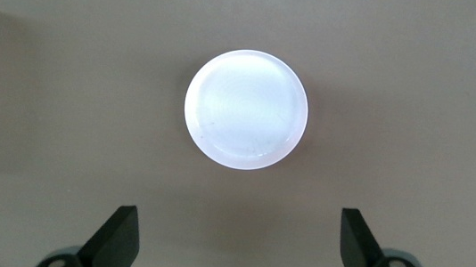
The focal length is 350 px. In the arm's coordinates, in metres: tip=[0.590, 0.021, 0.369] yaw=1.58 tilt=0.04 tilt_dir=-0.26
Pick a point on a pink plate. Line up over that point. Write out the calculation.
Pink plate: at (246, 108)
Going straight down, the gripper lands at: (259, 94)
Error right in the image ~ -0.019 m
Error up in the image ~ -0.022 m
Image right, in the arm's axes = (cos(yaw), sin(yaw)) = (cos(1.58), sin(1.58)) = (-0.009, 1.000)
Image up, in the arm's axes = (-sin(yaw), cos(yaw)) = (-1.000, -0.009)
Move = error right * image right + error up * image up = -0.019 * (-0.009, 1.000) + (-0.022) * (-1.000, -0.009) = (0.022, -0.019) m
Goal = tip + move = (0.590, 0.021) + (0.022, -0.019) = (0.612, 0.002) m
Distance to move = sqrt(0.022**2 + (-0.019)**2) = 0.029 m
Already lined up (within 0.02 m)? 0.029 >= 0.02, so no
